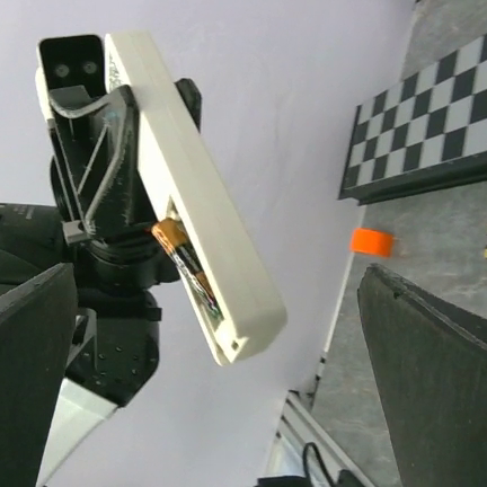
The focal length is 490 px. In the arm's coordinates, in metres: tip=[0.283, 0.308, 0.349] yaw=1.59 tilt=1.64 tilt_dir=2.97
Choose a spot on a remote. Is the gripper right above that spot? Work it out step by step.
Remote: at (193, 188)
Spot straight below the gripper: (260, 284)
Offset right in the picture ≈ 0.001 m
Offset up in the picture ≈ 0.037 m
Picture right, in the arm's axes = (cos(yaw), sin(yaw)) = (cos(1.59), sin(1.59)) = (-0.019, 1.000)
Picture up, in the arm's axes = (-sin(yaw), cos(yaw)) = (-1.000, -0.019)
Move = offset right * picture right + offset up * picture up = 0.001 * (-0.019, 1.000) + 0.037 * (-1.000, -0.019) = (-0.037, 0.000) m
Goal = tip + move = (0.283, 0.308) + (-0.037, 0.000) = (0.246, 0.308) m
Distance to move = sqrt((-0.037)^2 + 0.000^2) = 0.037 m
Lined up (within 0.02 m)? 0.037 >= 0.02, so no
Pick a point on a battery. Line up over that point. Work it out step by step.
Battery: at (182, 250)
Spot straight below the gripper: (260, 284)
Offset right in the picture ≈ -0.020 m
Offset up in the picture ≈ 0.027 m
Picture right, in the arm's axes = (cos(yaw), sin(yaw)) = (cos(1.59), sin(1.59)) = (-0.019, 1.000)
Picture up, in the arm's axes = (-sin(yaw), cos(yaw)) = (-1.000, -0.019)
Move = offset right * picture right + offset up * picture up = -0.020 * (-0.019, 1.000) + 0.027 * (-1.000, -0.019) = (-0.027, -0.021) m
Goal = tip + move = (0.283, 0.308) + (-0.027, -0.021) = (0.256, 0.287) m
Distance to move = sqrt((-0.027)^2 + (-0.021)^2) = 0.034 m
Already lined up (within 0.02 m)? 0.034 >= 0.02, so no
